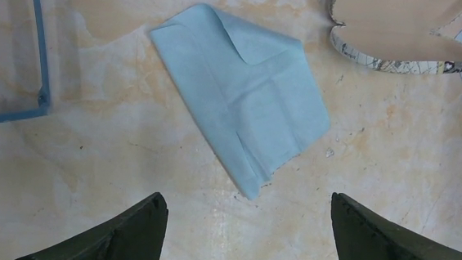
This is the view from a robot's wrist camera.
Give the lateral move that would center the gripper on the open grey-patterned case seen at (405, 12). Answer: Right: 14.9 centimeters.
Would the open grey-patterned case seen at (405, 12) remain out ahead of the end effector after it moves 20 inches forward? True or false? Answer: False.
